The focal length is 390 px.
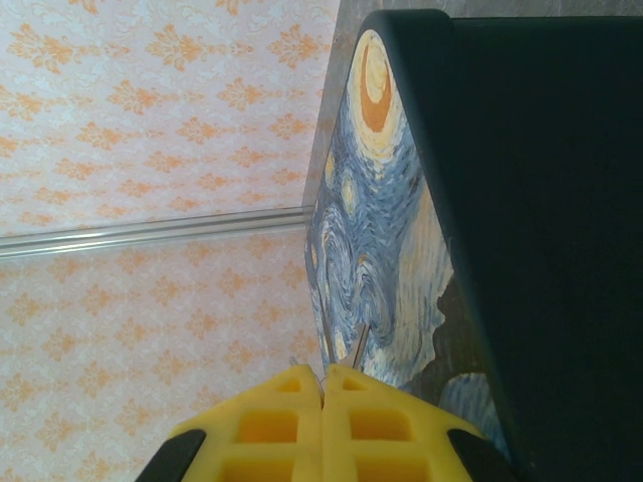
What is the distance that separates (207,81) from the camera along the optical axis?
452 millimetres

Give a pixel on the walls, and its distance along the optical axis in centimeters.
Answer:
(151, 100), 46.6 centimeters

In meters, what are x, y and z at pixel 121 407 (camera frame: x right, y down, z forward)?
(-0.353, 0.292, 0.671)

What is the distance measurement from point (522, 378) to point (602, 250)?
3.4 cm

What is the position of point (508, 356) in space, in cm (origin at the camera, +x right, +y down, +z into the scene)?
(3.1, 2.0, 6.6)

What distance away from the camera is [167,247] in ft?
2.553

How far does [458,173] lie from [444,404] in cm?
4.8

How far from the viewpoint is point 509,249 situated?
0.074 m

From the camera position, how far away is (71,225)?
720 millimetres

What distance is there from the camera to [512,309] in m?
0.069

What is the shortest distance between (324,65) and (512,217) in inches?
16.80

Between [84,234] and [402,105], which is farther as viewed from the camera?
[84,234]

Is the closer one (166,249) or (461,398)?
(461,398)

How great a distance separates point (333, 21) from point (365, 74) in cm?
34.5

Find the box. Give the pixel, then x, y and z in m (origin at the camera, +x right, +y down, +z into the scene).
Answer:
(382, 251), at (0.016, 0.004, 0.109)

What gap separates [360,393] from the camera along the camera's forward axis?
7.7 centimetres

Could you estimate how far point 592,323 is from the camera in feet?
0.237

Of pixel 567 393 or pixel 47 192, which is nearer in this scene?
pixel 567 393

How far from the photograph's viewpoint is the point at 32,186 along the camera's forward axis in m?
0.586
